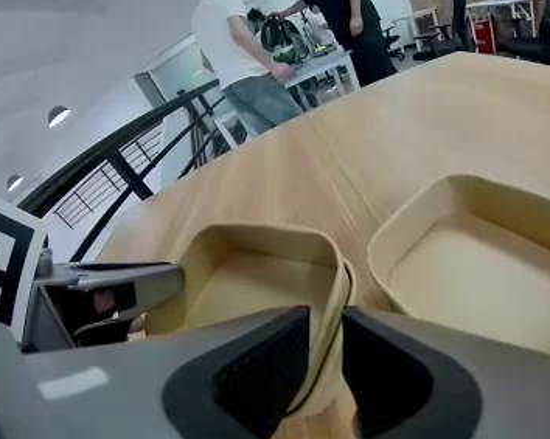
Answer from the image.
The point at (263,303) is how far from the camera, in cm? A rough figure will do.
around 16 cm
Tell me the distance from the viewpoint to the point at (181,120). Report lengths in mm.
around 4214 mm
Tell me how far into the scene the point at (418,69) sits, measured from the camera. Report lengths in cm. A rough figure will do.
around 45 cm
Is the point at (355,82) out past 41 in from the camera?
yes
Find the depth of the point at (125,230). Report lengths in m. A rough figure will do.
around 0.65 m
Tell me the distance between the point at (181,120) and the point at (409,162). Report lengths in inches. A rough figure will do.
around 189 in
